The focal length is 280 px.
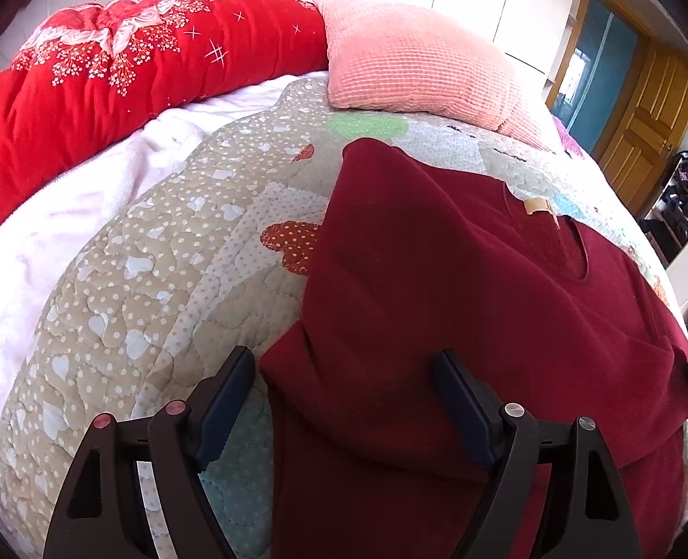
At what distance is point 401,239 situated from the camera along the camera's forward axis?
128 millimetres

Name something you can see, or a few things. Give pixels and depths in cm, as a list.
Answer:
- salmon-pink pillow [416,63]: 25.5 cm
- dark red garment [439,268]: 12.4 cm
- beige quilt [133,268]: 12.4 cm

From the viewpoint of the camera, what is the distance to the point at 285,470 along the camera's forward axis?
82 mm

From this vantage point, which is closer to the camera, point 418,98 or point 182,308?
point 182,308

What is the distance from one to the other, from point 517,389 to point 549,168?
1.258 ft

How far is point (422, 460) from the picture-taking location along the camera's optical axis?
3.36 inches

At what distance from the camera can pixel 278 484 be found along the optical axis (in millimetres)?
79

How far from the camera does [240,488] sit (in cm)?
7.8

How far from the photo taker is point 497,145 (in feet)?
1.004

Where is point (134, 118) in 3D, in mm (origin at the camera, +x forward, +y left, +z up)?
(210, 233, 181)

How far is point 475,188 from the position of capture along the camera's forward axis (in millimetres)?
207

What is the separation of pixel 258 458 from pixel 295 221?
131 mm

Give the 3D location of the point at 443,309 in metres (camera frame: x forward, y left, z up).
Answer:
(0.117, -0.043, -0.013)

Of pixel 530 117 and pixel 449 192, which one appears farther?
pixel 530 117

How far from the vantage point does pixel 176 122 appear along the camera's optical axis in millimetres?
234

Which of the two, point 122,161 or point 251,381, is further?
point 122,161

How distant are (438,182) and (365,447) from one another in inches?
7.33

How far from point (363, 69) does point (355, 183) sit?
0.725ft
